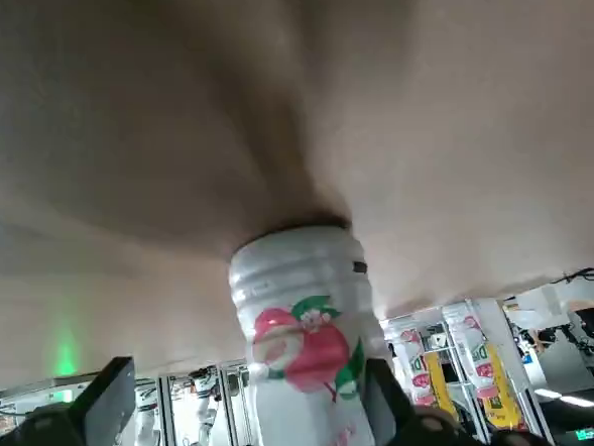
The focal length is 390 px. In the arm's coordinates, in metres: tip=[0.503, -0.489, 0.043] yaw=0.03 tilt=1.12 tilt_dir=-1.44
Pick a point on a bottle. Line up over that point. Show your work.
Bottle: at (302, 296)
Going straight down, the gripper lands at: (252, 363)
Gap right in the picture ≈ 0.025 m
Gap up in the picture ≈ 0.009 m
Picture right, in the arm's axes = (cos(yaw), sin(yaw)) = (cos(0.03), sin(0.03)) = (1.000, 0.030)
Picture up, in the arm's axes = (-sin(yaw), cos(yaw)) = (-0.030, 1.000)
Move = gap right × picture right + gap up × picture up = 0.025 × (1.000, 0.030) + 0.009 × (-0.030, 1.000) = (0.025, 0.010) m
Target = tip + move = (0.503, -0.489) + (0.025, 0.010) = (0.528, -0.479) m
Distance to move = √(0.025² + 0.010²) = 0.027 m
Lined up before the move (within 0.02 m)? 0.027 ≥ 0.02, so no
